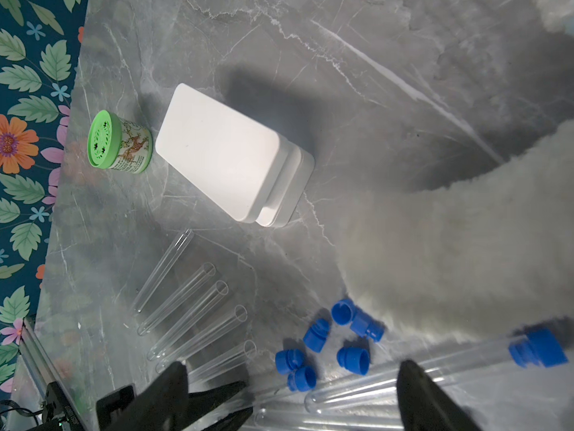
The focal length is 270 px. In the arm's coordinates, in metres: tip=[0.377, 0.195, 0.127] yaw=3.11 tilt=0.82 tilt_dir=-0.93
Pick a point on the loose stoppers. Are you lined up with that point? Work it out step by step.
Loose stoppers: pixel (353, 360)
Going straight down, the gripper lands at: (372, 325)
Offset right in the picture: about -0.012 m
Offset up in the picture: about -0.022 m
Picture right, in the arm's axes = (cos(yaw), sin(yaw)) = (cos(3.11), sin(3.11)) = (-1.000, 0.032)
Picture up, in the arm's axes = (-sin(yaw), cos(yaw)) = (-0.032, -1.000)
Move = offset right * picture right + offset up * picture up = -0.012 * (-1.000, 0.032) + (-0.022) * (-0.032, -1.000) = (0.013, 0.022) m
Target = tip + move = (0.377, 0.195) + (0.013, 0.022) = (0.390, 0.217) m
Length of the move = sqrt(0.013^2 + 0.022^2) = 0.026 m
Lined up (within 0.02 m)? 0.026 >= 0.02, so no
